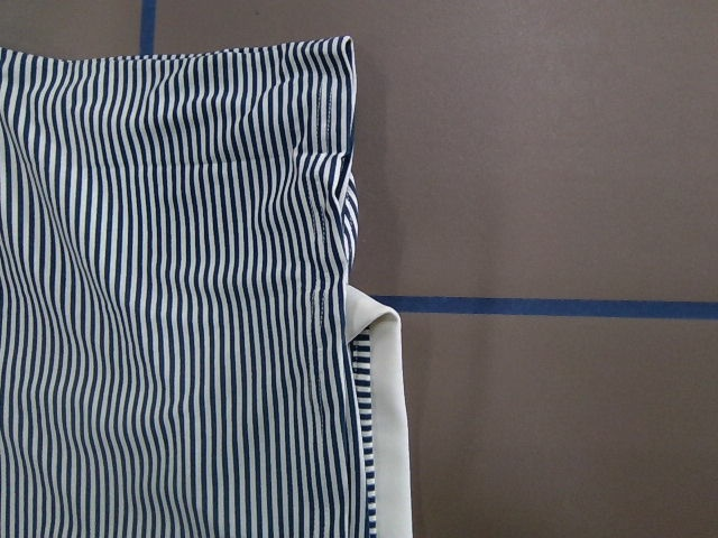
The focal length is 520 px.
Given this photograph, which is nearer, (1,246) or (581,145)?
(581,145)

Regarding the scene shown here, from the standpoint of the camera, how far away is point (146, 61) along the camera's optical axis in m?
0.336

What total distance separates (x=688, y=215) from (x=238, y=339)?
0.273 meters

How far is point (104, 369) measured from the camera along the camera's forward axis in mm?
320

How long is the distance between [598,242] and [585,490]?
14.1 cm

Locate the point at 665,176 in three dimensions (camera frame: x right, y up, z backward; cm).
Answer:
(17.8, 5.3, -30.2)

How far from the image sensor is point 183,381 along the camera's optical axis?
0.309m

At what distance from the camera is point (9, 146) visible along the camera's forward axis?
332 millimetres

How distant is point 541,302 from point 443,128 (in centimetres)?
11.9

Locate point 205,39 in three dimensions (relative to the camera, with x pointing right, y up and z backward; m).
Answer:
(-0.100, 0.148, -0.337)

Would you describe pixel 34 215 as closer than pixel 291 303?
No

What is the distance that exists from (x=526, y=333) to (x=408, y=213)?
0.323ft

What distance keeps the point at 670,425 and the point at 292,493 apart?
0.218m

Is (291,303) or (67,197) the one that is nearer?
(291,303)

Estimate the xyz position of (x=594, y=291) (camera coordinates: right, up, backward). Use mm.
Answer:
(135, -14, -300)

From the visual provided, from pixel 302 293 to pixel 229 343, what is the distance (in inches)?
2.19

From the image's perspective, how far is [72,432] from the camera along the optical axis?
31.6cm

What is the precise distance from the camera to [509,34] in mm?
317

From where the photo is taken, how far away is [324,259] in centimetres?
29.8

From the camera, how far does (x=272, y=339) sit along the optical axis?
1.009 ft

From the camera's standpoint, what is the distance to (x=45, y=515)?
31.7cm
